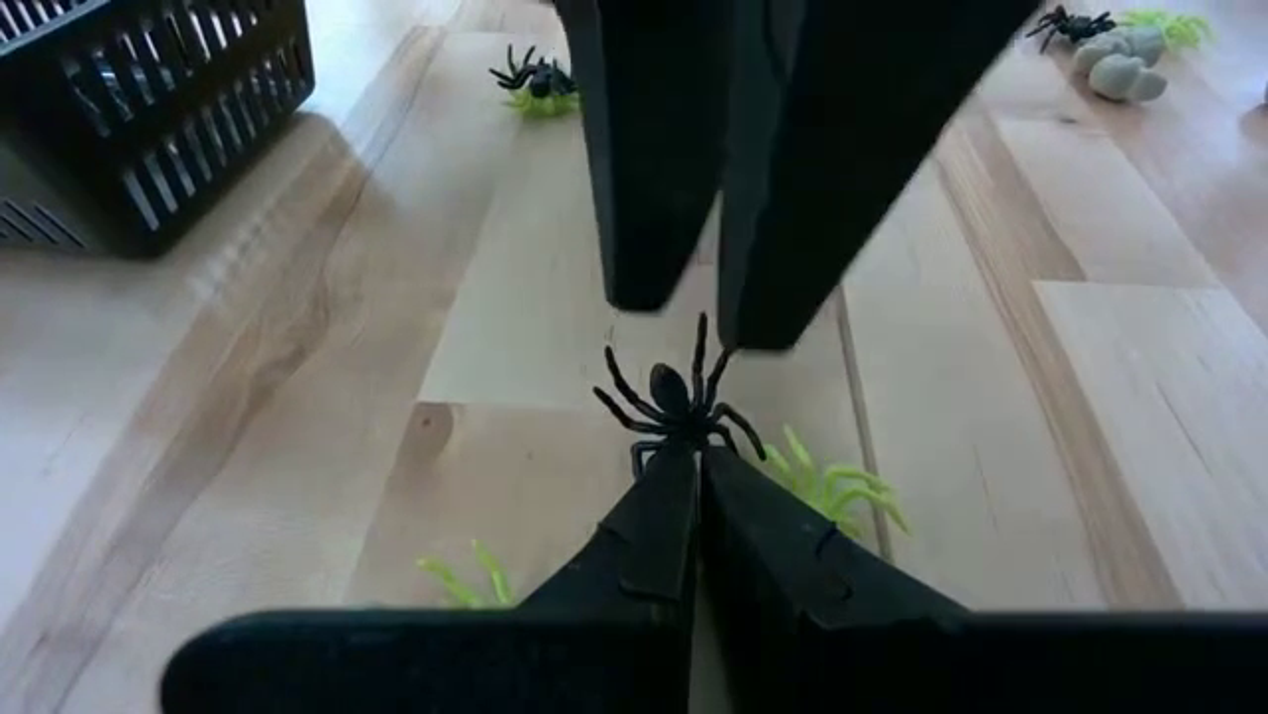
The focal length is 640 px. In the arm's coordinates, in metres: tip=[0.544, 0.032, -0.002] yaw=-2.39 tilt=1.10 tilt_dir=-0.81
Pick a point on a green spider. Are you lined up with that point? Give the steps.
Green spider: at (843, 484)
Where the gripper would land if it went straight down: (697, 488)
Gap right in the image ≈ 0.025 m
Gap up in the image ≈ -0.001 m
Image right, in the arm's axes = (cos(yaw), sin(yaw)) = (cos(-2.39), sin(-2.39)) = (-0.731, -0.683)
Image up, in the arm's axes = (-sin(yaw), cos(yaw)) = (0.683, -0.731)
Move = gap right · image right + gap up · image up = 0.025 · (-0.731, -0.683) + (-0.001) · (0.683, -0.731) = (-0.019, -0.016) m
Target = tip + move = (0.544, 0.032) + (-0.019, -0.016) = (0.525, 0.016) m
Length of the move = √((-0.019)² + (-0.016)²) = 0.025 m
Lined up (within 0.02 m)? 0.025 ≥ 0.02, so no
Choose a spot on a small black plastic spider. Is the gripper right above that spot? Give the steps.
Small black plastic spider: at (547, 80)
Where the gripper would land if it went straight down: (697, 488)
Gap right in the image ≈ -0.039 m
Gap up in the image ≈ 0.137 m
Image right, in the arm's axes = (cos(yaw), sin(yaw)) = (cos(-2.39), sin(-2.39)) = (-0.731, -0.683)
Image up, in the arm's axes = (-sin(yaw), cos(yaw)) = (0.683, -0.731)
Move = gap right · image right + gap up · image up = -0.039 · (-0.731, -0.683) + 0.137 · (0.683, -0.731) = (0.122, -0.074) m
Target = tip + move = (0.544, 0.032) + (0.122, -0.074) = (0.666, -0.042) m
Length of the move = √(0.122² + (-0.074)²) = 0.143 m
Lined up (within 0.02 m)? 0.143 ≥ 0.02, so no
